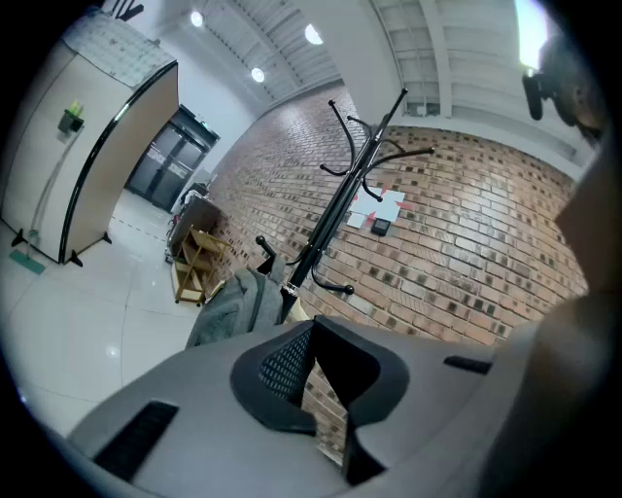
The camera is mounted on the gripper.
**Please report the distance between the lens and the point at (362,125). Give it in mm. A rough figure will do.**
About 1145 millimetres

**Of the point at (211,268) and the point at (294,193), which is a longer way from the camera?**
The point at (211,268)

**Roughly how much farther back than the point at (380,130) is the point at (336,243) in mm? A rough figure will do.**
About 457 millimetres

